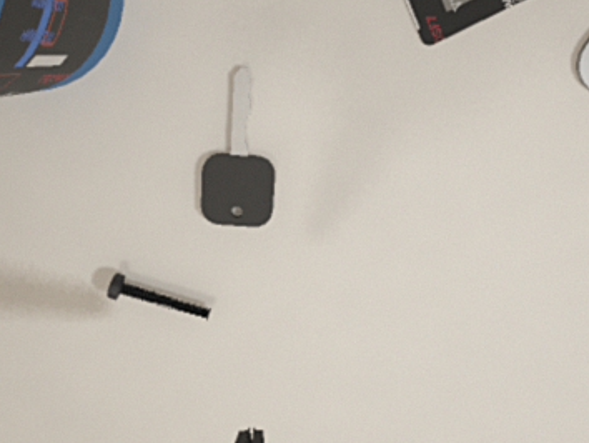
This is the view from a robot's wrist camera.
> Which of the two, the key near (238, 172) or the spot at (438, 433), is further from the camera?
the spot at (438, 433)
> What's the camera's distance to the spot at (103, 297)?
Its depth is about 8.7 inches.
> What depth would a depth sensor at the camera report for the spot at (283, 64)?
It's 7.8 inches away.
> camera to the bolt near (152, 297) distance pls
The depth is 8.4 inches.
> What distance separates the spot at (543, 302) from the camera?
The camera is 8.8 inches from the spot at (543, 302).
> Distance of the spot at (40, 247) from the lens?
I'd say 8.5 inches.
